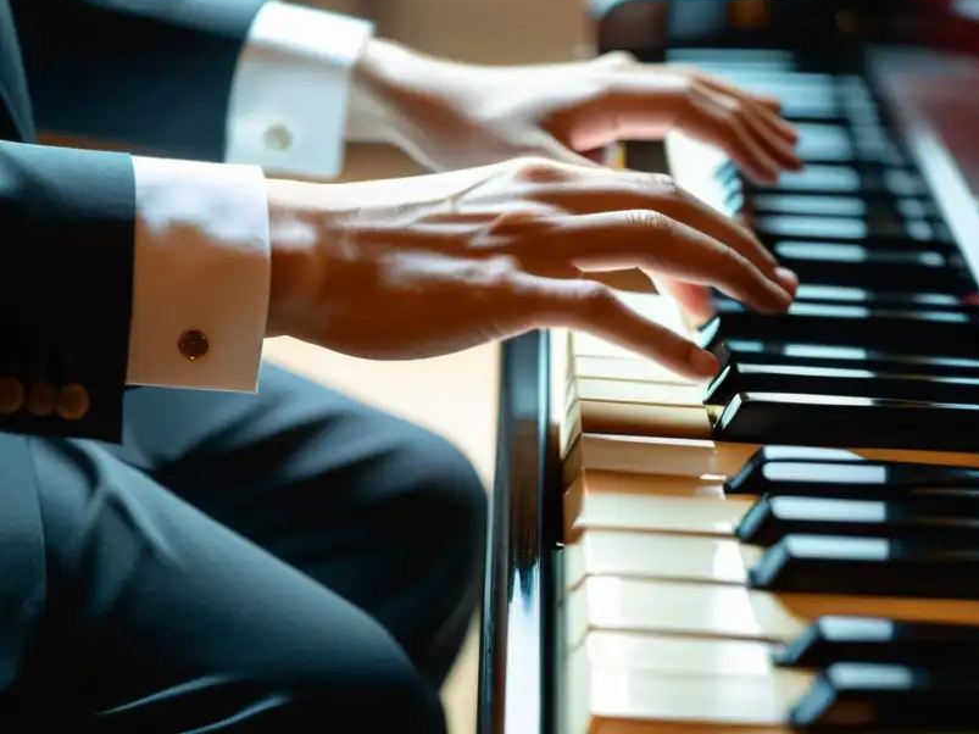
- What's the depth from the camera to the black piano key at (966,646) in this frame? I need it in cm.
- 55.7 cm
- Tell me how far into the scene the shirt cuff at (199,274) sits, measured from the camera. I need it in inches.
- 25.6 in
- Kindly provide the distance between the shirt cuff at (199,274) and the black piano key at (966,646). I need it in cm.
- 25.8 cm
